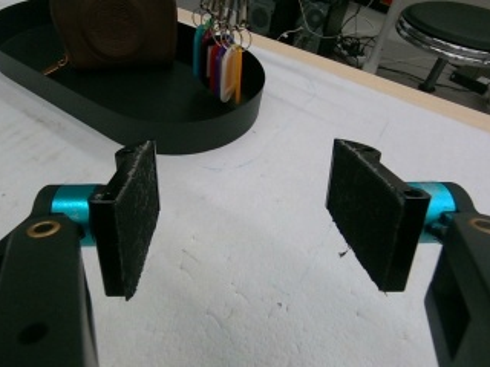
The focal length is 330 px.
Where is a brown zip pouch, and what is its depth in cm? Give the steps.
Pixel: (117, 32)
Edges: (60, 37), (176, 37)
Apparent size = 176 - 60 = 116 px
Real size: about 10.5 cm
Depth = focal length * real size / apparent size = 330 * 10.5 / 116 = 29.9 cm
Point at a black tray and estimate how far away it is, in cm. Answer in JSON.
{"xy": [146, 103], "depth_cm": 29.4}
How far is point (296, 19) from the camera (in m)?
1.556
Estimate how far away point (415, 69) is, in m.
1.764
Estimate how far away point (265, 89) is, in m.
0.325
